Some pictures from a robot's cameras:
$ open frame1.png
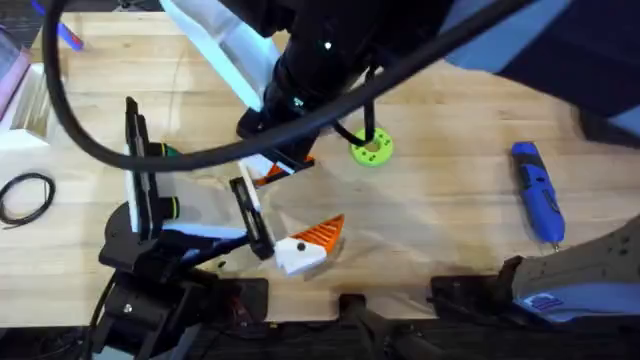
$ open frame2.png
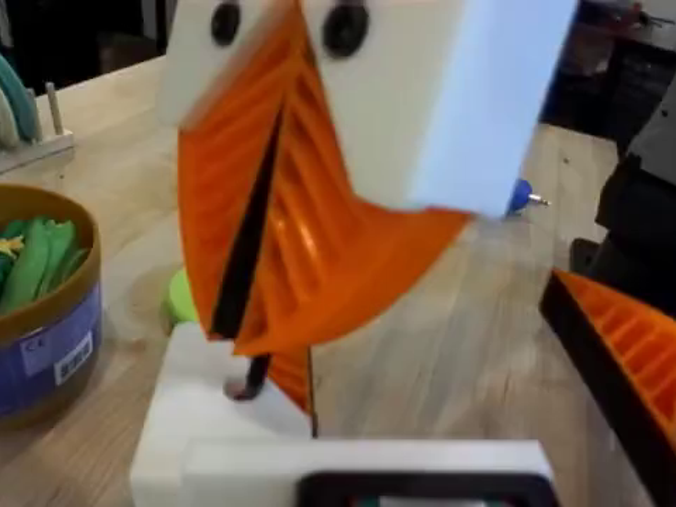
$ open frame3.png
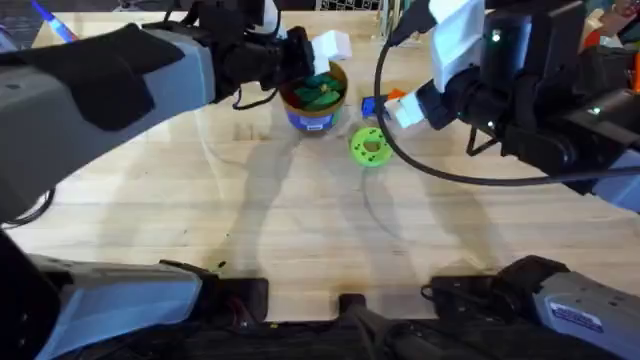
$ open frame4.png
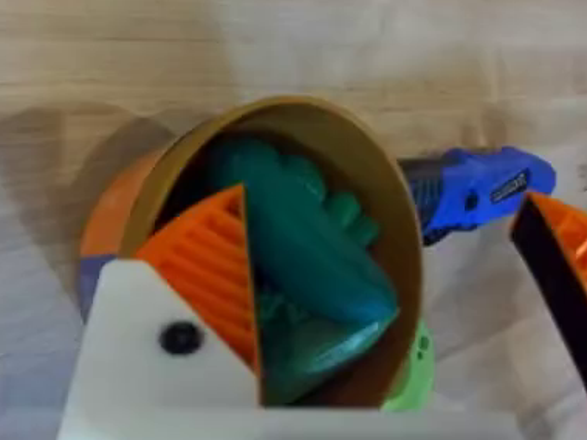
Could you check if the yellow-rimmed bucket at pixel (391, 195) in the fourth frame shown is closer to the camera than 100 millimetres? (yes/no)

No.

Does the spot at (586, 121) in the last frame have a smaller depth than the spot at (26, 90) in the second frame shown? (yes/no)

No.

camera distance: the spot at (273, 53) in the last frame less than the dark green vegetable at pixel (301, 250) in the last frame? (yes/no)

No.

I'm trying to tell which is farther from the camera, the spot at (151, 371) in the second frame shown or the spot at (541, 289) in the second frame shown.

The spot at (541, 289) in the second frame shown.

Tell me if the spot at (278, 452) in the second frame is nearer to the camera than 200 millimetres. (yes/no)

Yes.

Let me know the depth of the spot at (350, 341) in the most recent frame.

228 millimetres.

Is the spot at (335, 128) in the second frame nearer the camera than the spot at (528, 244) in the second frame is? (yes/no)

Yes.

